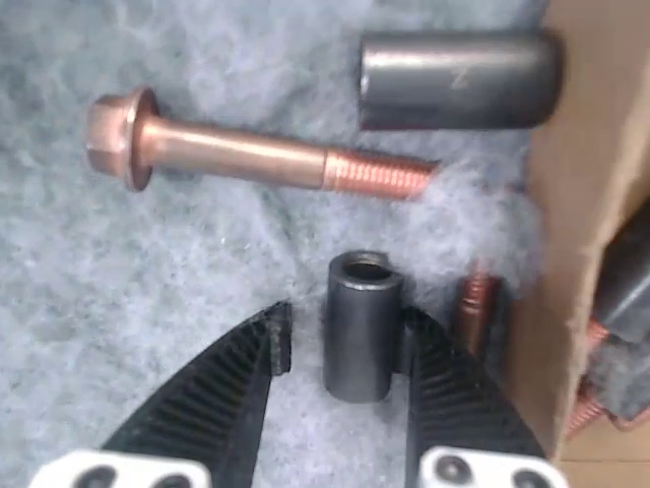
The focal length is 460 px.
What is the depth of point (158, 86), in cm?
10.0
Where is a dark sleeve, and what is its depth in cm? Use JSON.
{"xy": [361, 325], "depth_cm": 10.9}
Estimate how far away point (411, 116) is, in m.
0.09
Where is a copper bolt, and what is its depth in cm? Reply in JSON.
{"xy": [255, 153], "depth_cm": 9.7}
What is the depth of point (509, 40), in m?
0.09
